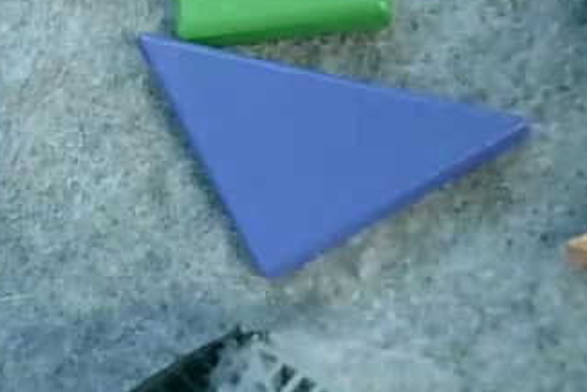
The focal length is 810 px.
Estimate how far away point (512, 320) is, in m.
0.13
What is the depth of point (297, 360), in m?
0.12
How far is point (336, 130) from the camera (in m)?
0.13
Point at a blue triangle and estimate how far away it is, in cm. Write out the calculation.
Pixel: (311, 156)
Endpoints: (292, 270), (335, 76)
Size in the image = √((335 - 292)² + (270 - 76)²) = 199 px
Actual size ≈ 3.1 cm
Distance = focal length × actual size / size in the image = 810 × 3.1 / 199 = 12.6 cm
